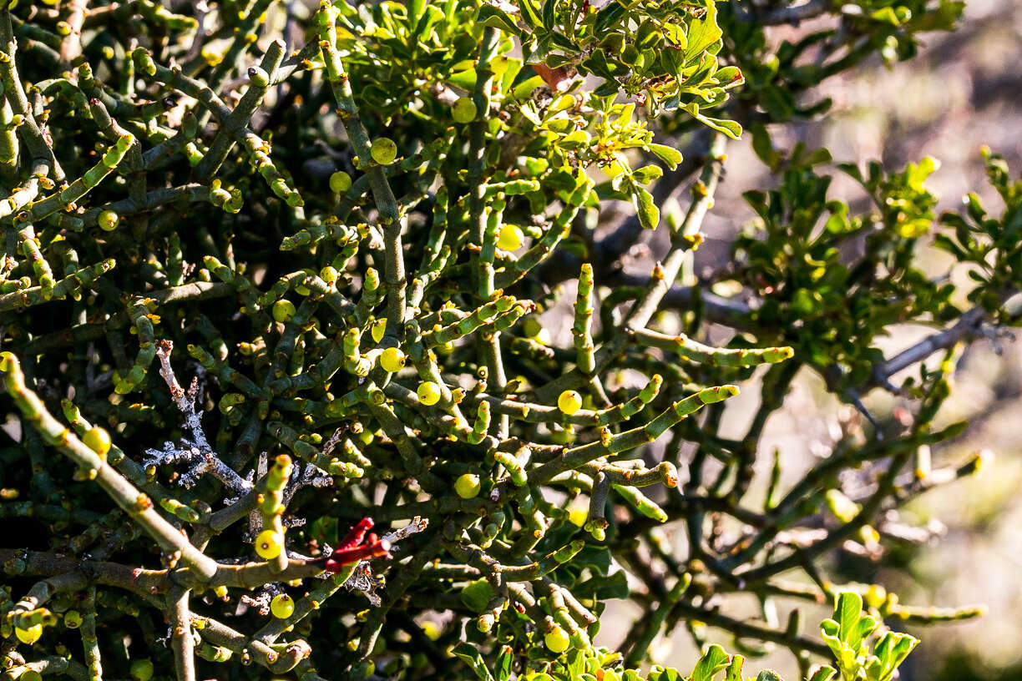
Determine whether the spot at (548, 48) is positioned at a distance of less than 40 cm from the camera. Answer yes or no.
No

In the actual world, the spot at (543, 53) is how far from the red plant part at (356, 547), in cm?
About 26.1 cm

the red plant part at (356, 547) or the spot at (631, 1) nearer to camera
The red plant part at (356, 547)

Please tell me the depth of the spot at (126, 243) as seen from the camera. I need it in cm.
About 73.3 cm

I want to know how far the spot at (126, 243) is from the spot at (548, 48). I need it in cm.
About 25.0 cm

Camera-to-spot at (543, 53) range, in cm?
About 67.2 cm

